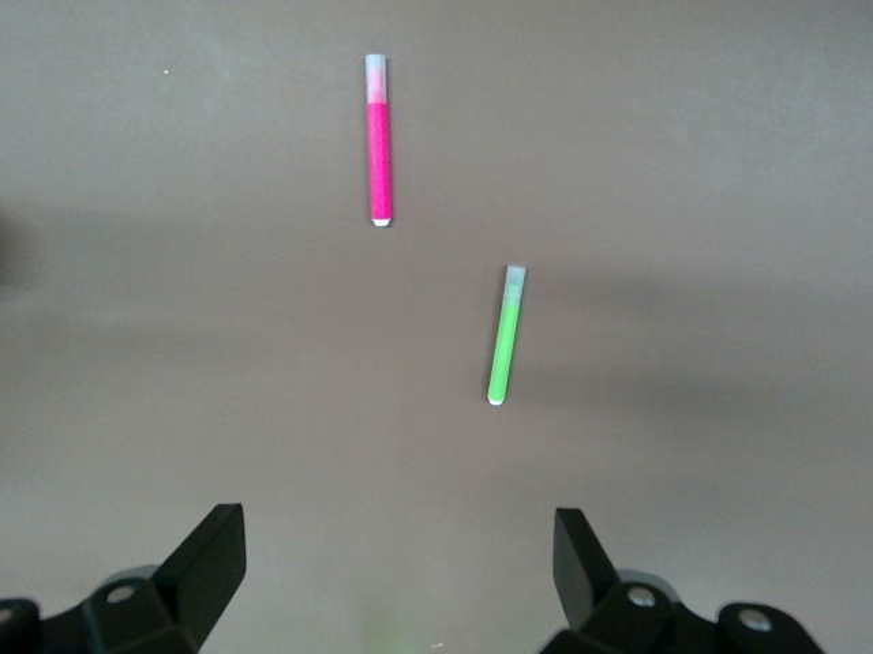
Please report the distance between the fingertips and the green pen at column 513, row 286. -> Around 32.6 cm.
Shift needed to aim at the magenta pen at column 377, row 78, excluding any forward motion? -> 3.6 cm left and 22.8 cm up.
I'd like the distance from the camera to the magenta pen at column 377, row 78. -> Around 41.6 cm.
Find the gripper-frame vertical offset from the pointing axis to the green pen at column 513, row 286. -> 6.2 cm up.
